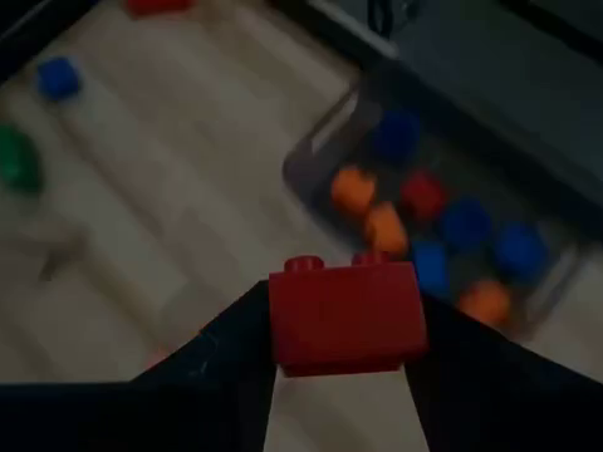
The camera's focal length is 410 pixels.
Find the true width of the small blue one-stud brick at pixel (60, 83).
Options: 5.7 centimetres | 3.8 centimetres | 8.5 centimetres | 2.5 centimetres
3.8 centimetres
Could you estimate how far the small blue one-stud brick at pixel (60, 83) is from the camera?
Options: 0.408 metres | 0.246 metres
0.408 metres
